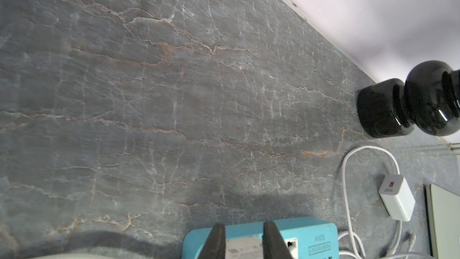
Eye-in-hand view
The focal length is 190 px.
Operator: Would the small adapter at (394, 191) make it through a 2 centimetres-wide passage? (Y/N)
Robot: N
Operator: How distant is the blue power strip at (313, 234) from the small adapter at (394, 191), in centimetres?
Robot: Looks like 21.6 centimetres.
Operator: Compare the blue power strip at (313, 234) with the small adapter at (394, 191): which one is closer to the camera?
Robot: The blue power strip sits closer.
